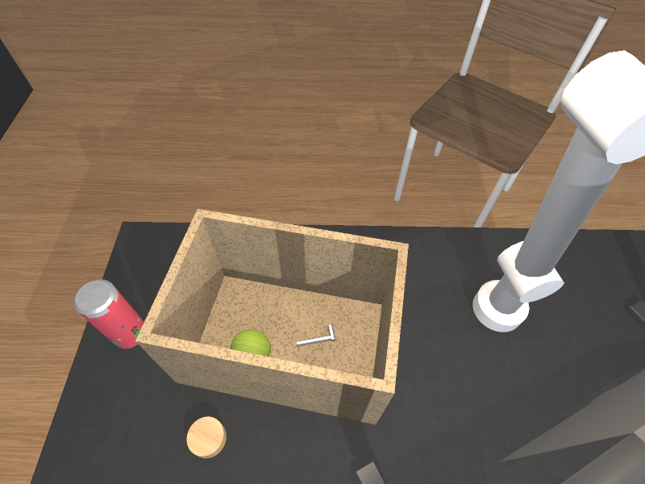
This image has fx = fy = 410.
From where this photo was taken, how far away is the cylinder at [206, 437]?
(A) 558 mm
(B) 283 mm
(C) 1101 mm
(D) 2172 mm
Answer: (A) 558 mm
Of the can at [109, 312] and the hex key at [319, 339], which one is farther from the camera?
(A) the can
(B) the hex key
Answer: (B) the hex key
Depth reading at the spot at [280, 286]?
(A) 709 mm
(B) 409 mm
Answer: (A) 709 mm
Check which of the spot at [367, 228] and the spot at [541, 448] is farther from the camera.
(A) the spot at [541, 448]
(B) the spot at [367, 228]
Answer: (B) the spot at [367, 228]
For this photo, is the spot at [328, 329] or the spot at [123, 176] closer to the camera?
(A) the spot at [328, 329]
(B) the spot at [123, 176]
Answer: (A) the spot at [328, 329]
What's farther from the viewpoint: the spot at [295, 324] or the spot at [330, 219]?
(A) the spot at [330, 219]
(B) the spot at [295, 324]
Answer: (A) the spot at [330, 219]
